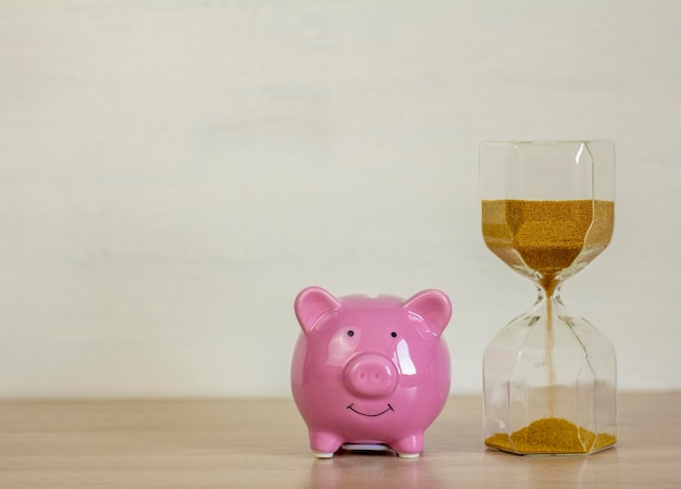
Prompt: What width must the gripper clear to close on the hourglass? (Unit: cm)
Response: 6.3cm

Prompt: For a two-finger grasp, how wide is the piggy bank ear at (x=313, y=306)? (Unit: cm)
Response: 2.3cm

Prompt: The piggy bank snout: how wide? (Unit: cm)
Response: 3.0cm

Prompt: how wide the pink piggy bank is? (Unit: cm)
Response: 8.8cm

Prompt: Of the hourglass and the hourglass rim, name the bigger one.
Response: the hourglass

